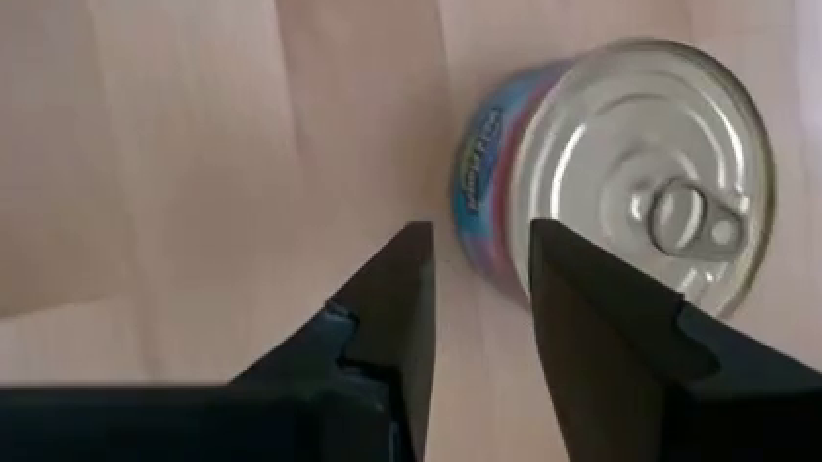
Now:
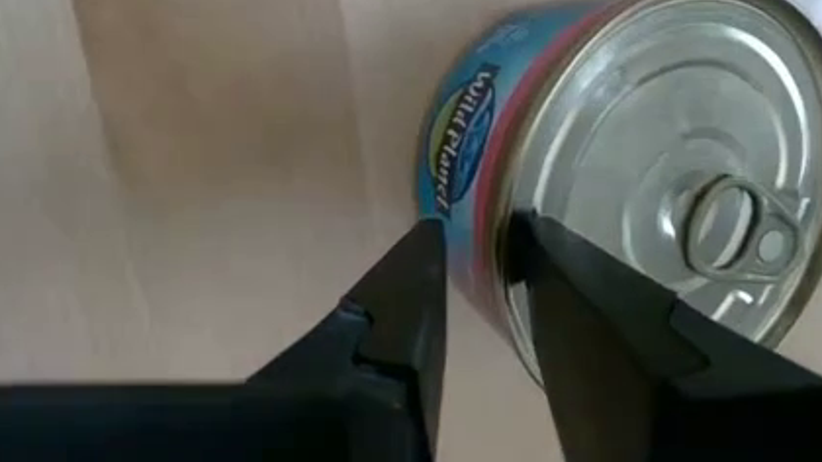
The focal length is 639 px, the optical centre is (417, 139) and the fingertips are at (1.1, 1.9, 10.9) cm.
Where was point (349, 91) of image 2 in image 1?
[449, 110]
